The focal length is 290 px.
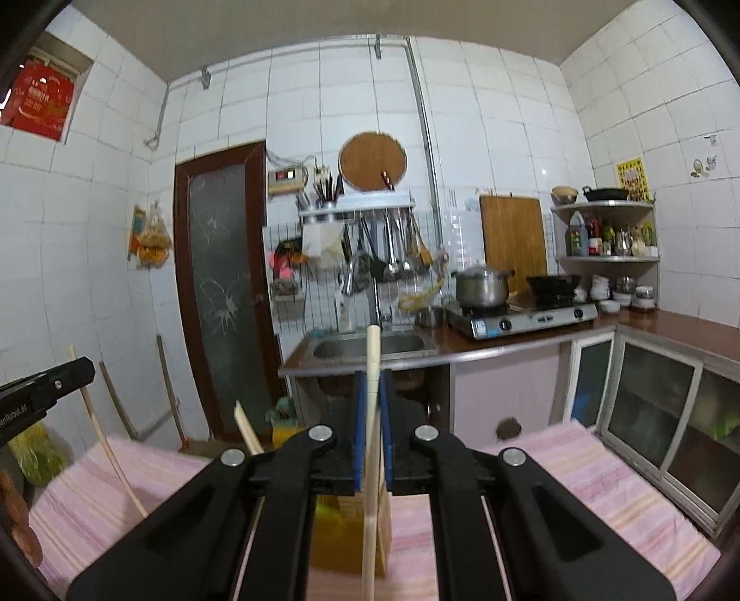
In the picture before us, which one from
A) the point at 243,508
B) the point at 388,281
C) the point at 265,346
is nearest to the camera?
the point at 243,508

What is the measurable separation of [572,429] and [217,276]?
1.745 metres

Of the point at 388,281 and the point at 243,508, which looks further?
the point at 388,281

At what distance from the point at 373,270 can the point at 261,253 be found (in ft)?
2.109

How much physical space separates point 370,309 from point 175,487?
1256mm

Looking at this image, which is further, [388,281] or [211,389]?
[211,389]

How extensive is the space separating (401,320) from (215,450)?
1490 mm

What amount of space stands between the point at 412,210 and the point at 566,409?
1.289 metres

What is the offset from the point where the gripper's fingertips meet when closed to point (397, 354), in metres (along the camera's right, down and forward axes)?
(0.094, 0.151, 0.908)

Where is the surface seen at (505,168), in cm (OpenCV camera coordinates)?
(82.8, -82.8, 147.5)

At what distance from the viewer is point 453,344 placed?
3.604 feet

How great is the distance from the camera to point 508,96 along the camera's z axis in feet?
4.626

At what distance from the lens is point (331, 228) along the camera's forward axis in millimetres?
1351

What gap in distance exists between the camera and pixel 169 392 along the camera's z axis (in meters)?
1.512

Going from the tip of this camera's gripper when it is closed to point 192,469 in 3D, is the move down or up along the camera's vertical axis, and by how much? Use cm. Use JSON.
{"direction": "down", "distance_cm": 27.4}

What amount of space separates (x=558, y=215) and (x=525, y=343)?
1.095 metres

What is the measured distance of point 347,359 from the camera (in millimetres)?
1016

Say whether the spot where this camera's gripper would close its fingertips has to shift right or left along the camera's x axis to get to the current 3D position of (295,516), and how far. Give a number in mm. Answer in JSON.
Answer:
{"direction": "left", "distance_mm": 16}

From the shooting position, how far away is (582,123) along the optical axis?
55.46 inches

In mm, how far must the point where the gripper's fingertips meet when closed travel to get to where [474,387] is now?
1038

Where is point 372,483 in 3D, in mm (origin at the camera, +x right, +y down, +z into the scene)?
(0, 71, 96)

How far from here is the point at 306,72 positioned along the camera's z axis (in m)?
1.339

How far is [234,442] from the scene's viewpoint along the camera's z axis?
63.60 inches

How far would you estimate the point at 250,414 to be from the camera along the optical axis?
1625 millimetres

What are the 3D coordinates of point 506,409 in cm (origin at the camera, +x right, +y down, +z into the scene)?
(59.3, 46.7, 109.0)

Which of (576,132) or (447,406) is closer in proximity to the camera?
(447,406)

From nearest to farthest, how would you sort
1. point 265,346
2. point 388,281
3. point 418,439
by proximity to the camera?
point 418,439 < point 388,281 < point 265,346
